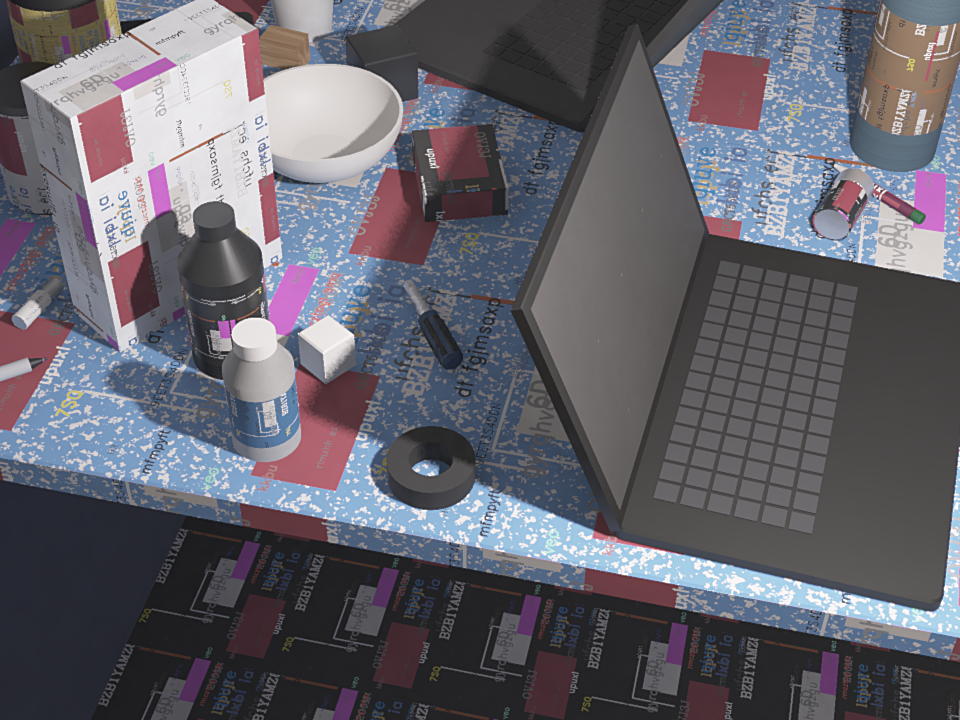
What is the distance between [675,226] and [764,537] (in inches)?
10.87

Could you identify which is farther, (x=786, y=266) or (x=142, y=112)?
(x=786, y=266)

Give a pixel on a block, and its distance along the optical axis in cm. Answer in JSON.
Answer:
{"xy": [284, 48], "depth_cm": 147.3}

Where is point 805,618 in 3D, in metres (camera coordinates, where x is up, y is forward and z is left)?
(-0.174, 1.063, -0.220)

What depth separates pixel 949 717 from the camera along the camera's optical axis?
2075 mm

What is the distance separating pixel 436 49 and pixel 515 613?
95.1cm

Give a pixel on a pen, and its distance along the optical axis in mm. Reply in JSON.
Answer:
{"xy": [893, 201], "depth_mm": 1345}

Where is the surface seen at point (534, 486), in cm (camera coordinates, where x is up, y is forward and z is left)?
(-9.0, 112.7, -3.9)

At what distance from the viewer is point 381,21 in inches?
61.04

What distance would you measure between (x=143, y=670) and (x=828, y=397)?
124.3 cm

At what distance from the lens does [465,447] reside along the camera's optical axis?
44.38 inches

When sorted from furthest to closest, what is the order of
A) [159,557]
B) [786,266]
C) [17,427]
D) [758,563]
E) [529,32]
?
1. [159,557]
2. [529,32]
3. [786,266]
4. [17,427]
5. [758,563]

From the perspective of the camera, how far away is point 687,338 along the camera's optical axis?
1219 mm

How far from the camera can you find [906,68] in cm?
131.5

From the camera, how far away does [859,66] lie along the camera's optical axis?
1.503 metres

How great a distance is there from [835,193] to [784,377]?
0.210 metres

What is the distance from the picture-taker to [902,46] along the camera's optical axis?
130.4 centimetres

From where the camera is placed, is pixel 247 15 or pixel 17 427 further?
pixel 247 15

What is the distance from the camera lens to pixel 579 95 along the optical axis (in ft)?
4.741
